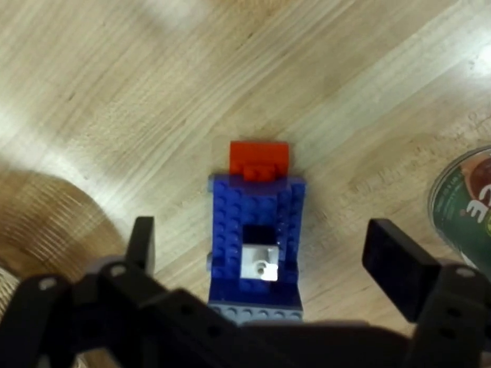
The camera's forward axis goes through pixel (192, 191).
Give the little white knob's coordinates in the camera frame, in cm, with axes x right, y down, z forward.
=> [3.1, 3.4, 17.3]
Give three numbers, x, y, z, in cm: the position of the red nose relative to the camera, with axes x right, y down, z forward.
=> [3.8, -1.8, 21.0]
Estimate the offset from the camera to the grey roof in cm, expressed along x right, y down, z forward.
=> [3.4, 6.3, 19.3]
